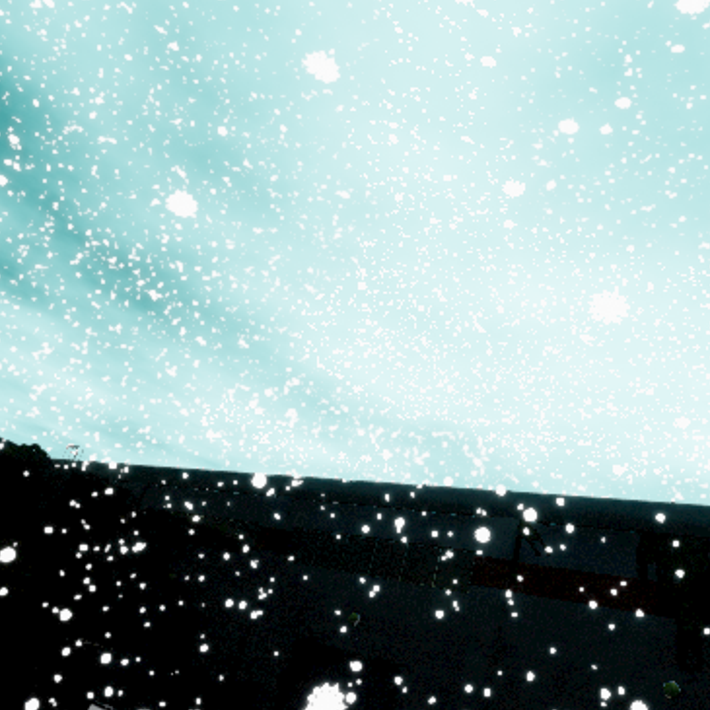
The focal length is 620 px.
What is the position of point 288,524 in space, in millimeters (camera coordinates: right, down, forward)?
(-2780, 7726, 28089)

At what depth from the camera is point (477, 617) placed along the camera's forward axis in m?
20.6

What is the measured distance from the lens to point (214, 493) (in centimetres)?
3208

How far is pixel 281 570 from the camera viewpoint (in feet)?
88.4

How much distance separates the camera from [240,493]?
3094 centimetres

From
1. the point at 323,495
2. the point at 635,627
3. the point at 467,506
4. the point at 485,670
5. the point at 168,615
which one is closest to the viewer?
the point at 635,627

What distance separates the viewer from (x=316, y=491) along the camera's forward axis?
91.5ft

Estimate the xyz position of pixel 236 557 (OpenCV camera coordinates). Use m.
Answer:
(-5.20, 9.37, 28.89)

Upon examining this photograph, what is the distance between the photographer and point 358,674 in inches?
892

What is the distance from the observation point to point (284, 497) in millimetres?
28811

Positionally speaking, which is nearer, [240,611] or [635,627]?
[635,627]

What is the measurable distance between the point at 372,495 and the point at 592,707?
1143 cm

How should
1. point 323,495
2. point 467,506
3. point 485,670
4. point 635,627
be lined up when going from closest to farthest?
point 635,627, point 485,670, point 467,506, point 323,495

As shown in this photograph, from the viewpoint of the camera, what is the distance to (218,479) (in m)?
32.1

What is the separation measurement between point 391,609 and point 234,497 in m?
11.2

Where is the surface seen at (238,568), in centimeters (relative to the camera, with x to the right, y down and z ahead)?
(-503, 975, 2844)

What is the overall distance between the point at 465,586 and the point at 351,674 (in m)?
5.46

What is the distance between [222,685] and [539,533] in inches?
559

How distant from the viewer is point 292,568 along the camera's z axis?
26.6 m

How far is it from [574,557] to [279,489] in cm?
1427

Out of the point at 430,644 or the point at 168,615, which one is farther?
the point at 168,615

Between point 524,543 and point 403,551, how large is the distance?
5033mm
